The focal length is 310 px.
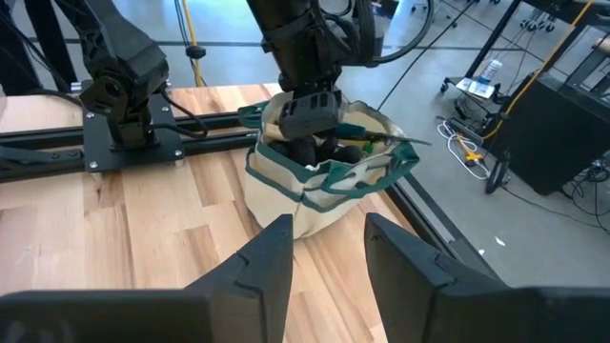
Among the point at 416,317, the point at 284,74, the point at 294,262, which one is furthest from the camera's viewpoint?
the point at 294,262

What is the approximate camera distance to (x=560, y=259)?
171.8 centimetres

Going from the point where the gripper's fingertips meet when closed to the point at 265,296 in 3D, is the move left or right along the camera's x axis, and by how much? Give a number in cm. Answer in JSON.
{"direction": "left", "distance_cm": 1.8}

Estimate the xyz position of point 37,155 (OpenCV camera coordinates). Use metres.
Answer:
(-0.338, -0.022, 0.390)

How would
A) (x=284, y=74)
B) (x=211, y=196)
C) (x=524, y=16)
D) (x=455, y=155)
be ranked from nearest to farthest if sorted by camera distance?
(x=284, y=74), (x=211, y=196), (x=455, y=155), (x=524, y=16)

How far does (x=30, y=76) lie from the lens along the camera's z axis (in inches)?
29.84

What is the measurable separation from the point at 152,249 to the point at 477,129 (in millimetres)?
2622

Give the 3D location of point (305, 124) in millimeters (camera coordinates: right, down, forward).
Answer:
(2, -45, 289)

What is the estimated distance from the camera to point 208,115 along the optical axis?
1.742ft

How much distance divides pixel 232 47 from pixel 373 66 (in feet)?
8.227

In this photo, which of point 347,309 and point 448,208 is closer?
point 347,309

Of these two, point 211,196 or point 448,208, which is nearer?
point 211,196

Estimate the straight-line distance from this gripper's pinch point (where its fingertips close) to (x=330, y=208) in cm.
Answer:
22.9

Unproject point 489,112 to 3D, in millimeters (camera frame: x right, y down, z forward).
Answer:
(1474, -474, 2426)

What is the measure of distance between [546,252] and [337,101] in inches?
80.03

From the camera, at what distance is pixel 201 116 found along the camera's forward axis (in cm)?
52.7

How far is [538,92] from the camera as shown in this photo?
190.5 cm

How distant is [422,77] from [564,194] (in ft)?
4.993

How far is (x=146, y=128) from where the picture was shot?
1.407 feet

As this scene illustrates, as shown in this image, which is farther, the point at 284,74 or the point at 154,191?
the point at 154,191

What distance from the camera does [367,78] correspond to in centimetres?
272.7

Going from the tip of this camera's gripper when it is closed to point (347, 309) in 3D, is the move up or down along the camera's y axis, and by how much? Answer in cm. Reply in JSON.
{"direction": "down", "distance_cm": 14.8}

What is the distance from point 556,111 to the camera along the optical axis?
186.7 cm

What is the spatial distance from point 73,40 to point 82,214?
7.201ft

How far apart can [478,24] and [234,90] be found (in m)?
5.229

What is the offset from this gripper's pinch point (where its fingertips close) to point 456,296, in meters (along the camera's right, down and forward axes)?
(0.017, 0.004, -0.053)

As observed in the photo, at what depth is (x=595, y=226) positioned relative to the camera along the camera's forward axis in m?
1.987
